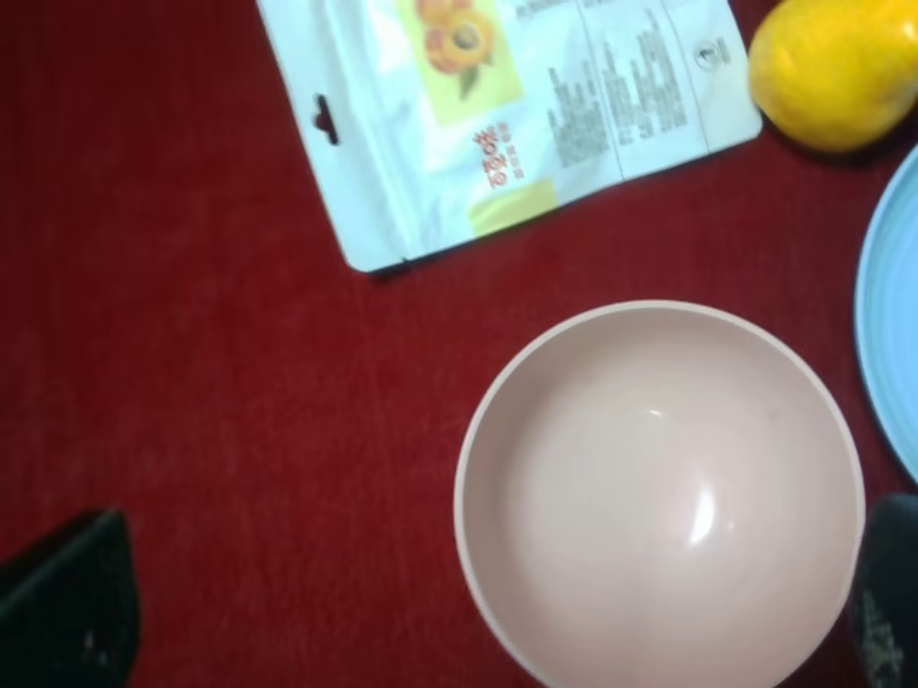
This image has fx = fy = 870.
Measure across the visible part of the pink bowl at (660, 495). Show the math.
Real size ≈ 14.9 cm
Edges: (453, 493), (864, 493)
Apparent size = 864 − 453 = 411 px
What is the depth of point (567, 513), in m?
0.373
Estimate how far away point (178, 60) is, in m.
0.393
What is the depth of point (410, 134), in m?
0.382
